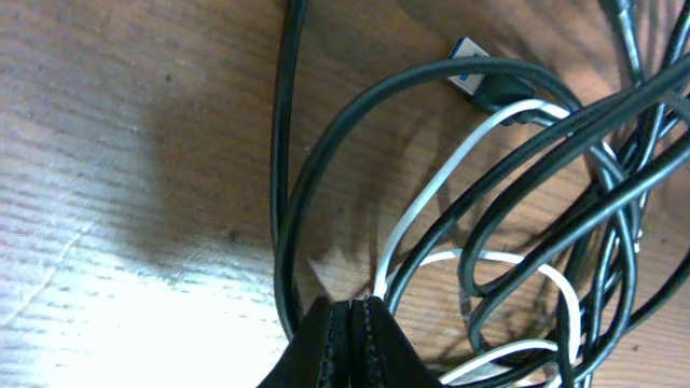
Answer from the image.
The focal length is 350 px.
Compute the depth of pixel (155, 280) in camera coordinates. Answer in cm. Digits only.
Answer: 9.6
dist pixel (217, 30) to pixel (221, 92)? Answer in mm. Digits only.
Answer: 14
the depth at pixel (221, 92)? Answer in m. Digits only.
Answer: 0.088
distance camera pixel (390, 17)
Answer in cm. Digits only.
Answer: 9.7
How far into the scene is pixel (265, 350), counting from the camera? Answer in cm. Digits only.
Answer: 11.3
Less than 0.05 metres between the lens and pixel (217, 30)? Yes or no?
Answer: No
